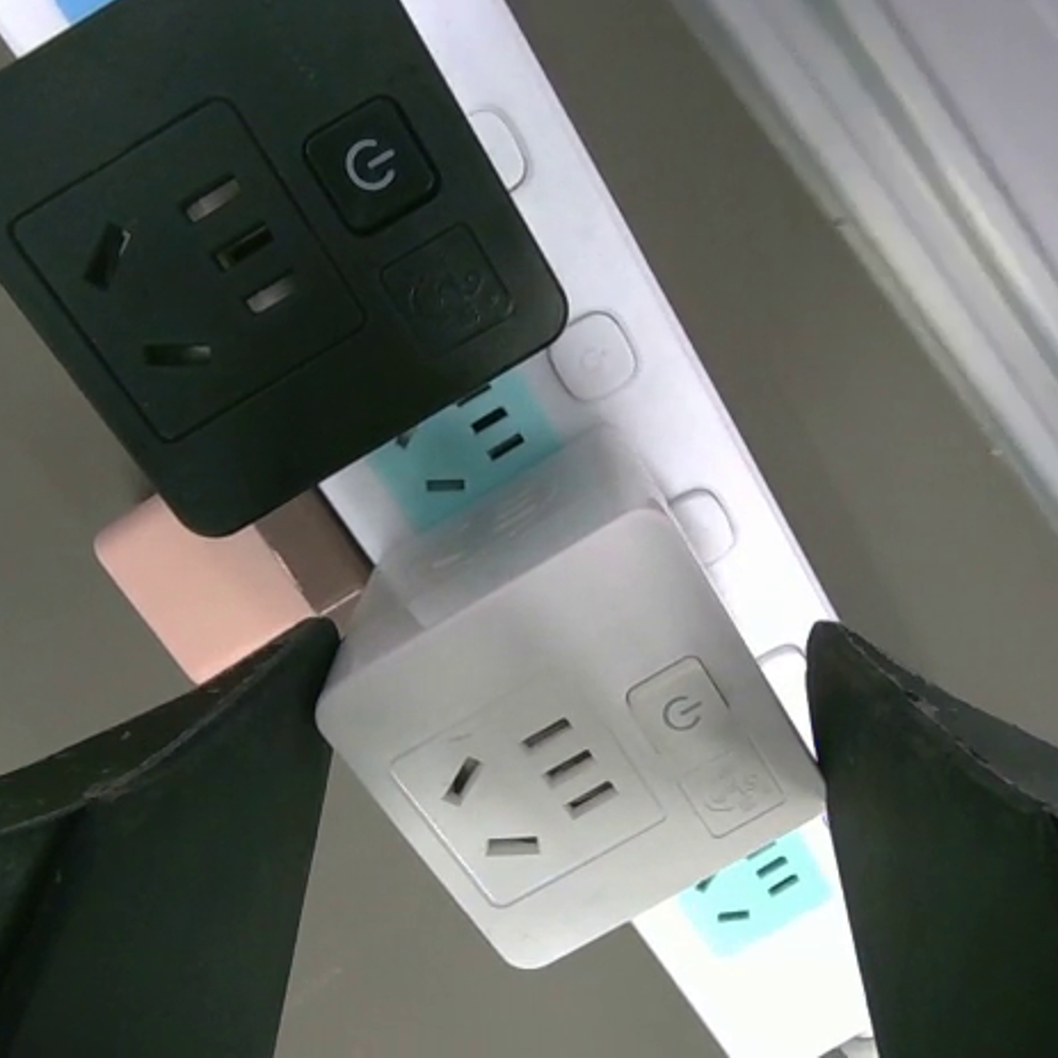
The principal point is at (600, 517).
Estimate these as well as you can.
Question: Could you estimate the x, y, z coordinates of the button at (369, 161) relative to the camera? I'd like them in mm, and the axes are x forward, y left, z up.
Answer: [112, 29, 45]

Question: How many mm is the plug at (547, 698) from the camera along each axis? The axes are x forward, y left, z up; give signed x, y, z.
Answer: [123, 7, -25]

